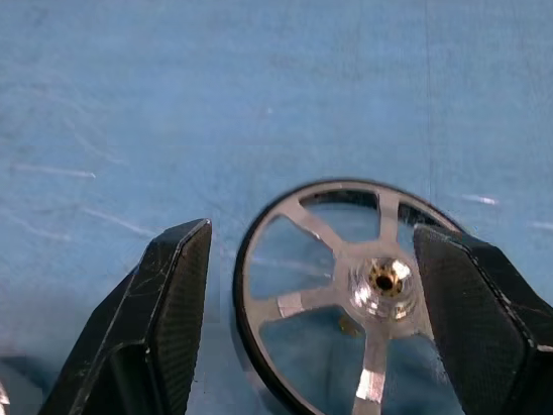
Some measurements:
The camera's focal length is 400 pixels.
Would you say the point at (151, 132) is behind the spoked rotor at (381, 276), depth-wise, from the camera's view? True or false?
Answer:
True
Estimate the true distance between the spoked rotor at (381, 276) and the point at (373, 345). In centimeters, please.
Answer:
2.3 cm
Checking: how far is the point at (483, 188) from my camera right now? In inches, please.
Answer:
6.3 in
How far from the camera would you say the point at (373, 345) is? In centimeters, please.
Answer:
13.3 cm
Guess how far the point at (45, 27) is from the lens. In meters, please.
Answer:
0.248 m
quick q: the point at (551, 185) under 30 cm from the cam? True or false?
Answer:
True
